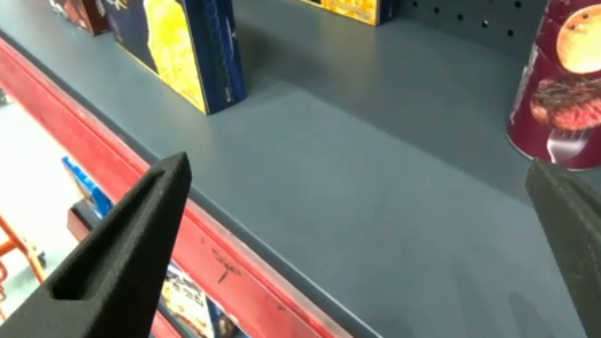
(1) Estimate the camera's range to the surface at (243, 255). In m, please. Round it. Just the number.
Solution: 0.25
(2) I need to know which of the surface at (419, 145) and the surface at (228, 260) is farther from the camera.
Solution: surface at (419, 145)
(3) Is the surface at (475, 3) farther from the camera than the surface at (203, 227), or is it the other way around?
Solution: surface at (475, 3)
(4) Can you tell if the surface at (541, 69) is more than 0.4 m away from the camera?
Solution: no
